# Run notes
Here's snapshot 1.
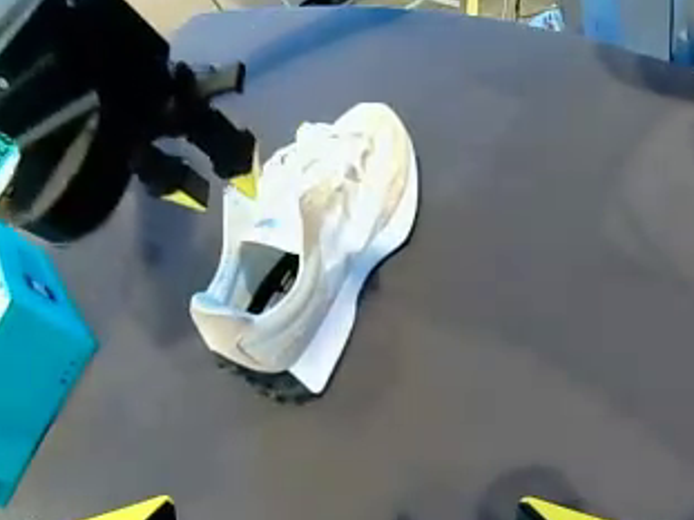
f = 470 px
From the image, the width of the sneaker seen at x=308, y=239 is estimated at fourteen centimetres.
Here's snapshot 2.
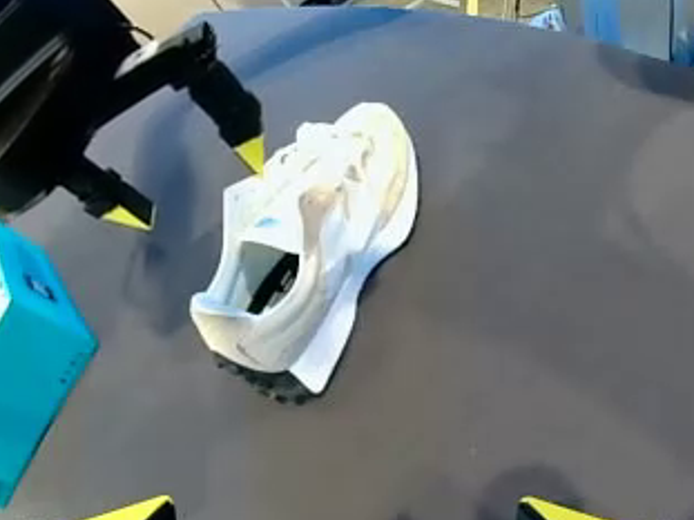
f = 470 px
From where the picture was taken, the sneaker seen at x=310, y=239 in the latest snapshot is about thirty-three centimetres away.
